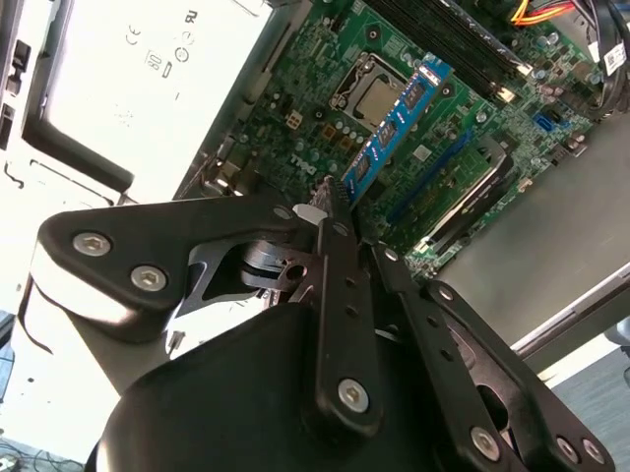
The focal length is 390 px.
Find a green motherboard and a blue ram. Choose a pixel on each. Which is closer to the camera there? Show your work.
Green motherboard: pixel (296, 108), depth ≈ 33.3 cm
Blue ram: pixel (400, 122), depth ≈ 14.8 cm
Compare the depths: 14.8 < 33.3
Closer to the camera: blue ram
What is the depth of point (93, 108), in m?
0.198
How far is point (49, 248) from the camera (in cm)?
7.1
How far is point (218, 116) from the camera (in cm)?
20.7
